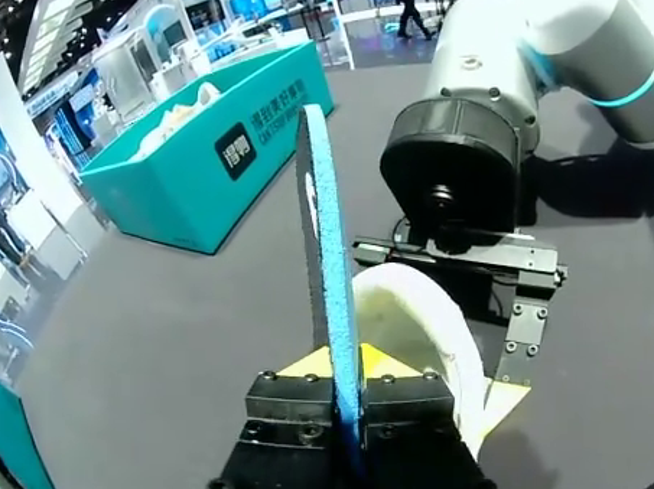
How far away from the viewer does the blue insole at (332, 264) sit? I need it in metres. 0.093
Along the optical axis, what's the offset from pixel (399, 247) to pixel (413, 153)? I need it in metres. -0.061
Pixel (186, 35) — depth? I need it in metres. 3.955
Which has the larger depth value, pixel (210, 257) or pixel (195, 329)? pixel (210, 257)
